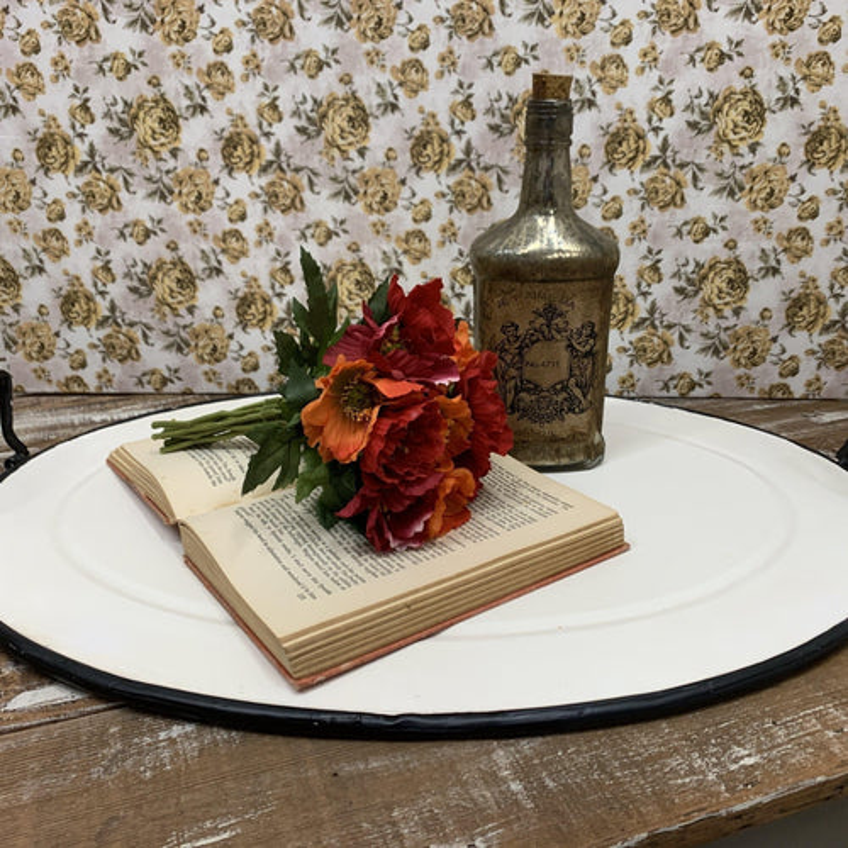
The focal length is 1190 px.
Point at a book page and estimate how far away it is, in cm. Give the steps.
Location: (363, 574)
Edges: (190, 553), (611, 509)
Size in pixels = sqrt((611 - 190)^2 + (553 - 509)^2) = 423 px
True size: about 21.0 cm
Depth = focal length * true size / size in pixels = 1190 * 21.0 / 423 = 59.1 cm
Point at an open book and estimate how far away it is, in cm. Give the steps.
Location: (343, 572)
Edges: (185, 546), (618, 552)
Size in pixels = sqrt((618 - 185)^2 + (552 - 546)^2) = 433 px
True size: about 21.4 cm
Depth = focal length * true size / size in pixels = 1190 * 21.4 / 433 = 58.8 cm
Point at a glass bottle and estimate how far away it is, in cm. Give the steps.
Location: (548, 299)
Edges: (538, 75), (555, 468)
Size in pixels = sqrt((555 - 538)^2 + (468 - 75)^2) = 393 px
True size: about 23.6 cm
Depth = focal length * true size / size in pixels = 1190 * 23.6 / 393 = 71.5 cm
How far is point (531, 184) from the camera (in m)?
0.70
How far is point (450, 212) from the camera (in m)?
0.97
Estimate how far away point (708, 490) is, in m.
0.70
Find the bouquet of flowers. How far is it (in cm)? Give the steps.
Location: (370, 416)
Edges: (156, 423), (506, 419)
Size in pixels = sqrt((506 - 156)^2 + (423 - 419)^2) = 350 px
True size: about 17.7 cm
Depth = focal length * true size / size in pixels = 1190 * 17.7 / 350 = 60.2 cm
